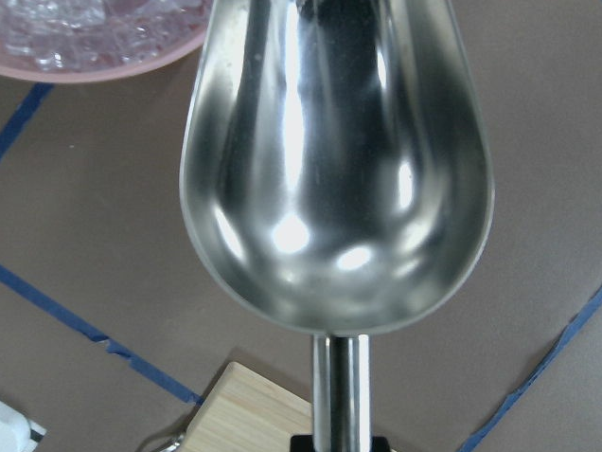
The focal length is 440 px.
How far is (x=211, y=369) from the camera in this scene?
1.072 feet

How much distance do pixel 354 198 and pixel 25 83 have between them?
268 millimetres

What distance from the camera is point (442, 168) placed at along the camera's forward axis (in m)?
0.12

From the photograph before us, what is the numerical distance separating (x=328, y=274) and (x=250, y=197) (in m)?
0.03

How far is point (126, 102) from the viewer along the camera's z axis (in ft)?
0.95

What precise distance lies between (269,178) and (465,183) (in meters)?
0.06

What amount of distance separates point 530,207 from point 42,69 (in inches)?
12.72

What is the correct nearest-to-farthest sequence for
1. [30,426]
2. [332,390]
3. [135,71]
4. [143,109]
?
[332,390] < [135,71] < [143,109] < [30,426]

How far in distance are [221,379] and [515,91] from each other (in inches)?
11.69

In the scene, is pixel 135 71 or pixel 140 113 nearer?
pixel 135 71

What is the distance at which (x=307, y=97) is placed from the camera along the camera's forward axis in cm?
11.6

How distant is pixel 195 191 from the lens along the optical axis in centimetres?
12.6

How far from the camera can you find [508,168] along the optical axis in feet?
1.04

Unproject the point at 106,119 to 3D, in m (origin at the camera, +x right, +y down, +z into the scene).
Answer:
(-0.129, -0.070, 0.290)

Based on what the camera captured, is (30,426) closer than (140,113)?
No

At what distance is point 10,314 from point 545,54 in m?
0.42

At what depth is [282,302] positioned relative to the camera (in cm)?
11.7

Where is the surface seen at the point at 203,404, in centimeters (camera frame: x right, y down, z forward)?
(-7.2, 13.3, 32.7)

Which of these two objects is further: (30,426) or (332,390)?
(30,426)

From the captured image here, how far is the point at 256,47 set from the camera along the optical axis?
0.387 feet

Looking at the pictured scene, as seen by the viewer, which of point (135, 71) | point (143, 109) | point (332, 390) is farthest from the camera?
point (143, 109)

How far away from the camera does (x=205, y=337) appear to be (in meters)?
0.32

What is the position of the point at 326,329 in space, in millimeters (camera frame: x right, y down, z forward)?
(7, 27, 114)
